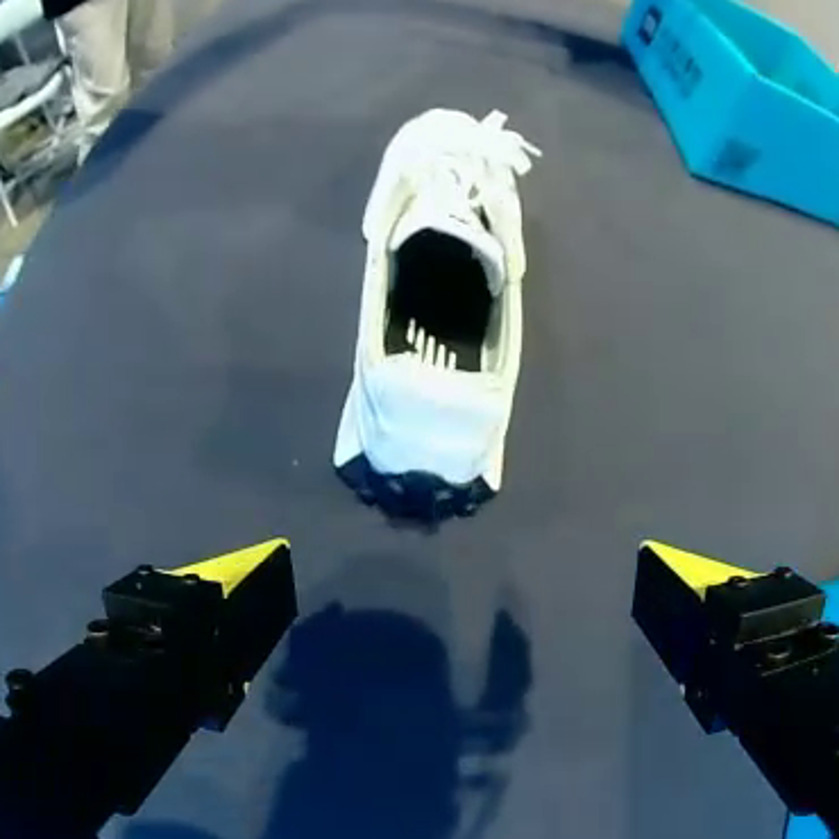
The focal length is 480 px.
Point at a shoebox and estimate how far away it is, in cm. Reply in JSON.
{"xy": [765, 123], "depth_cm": 35.6}
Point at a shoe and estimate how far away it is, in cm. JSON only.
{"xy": [438, 341], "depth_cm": 26.1}
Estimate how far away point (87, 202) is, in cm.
31.5
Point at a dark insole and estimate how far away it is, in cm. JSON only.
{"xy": [438, 277], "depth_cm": 27.0}
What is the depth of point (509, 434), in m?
0.283
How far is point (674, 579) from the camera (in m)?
0.089
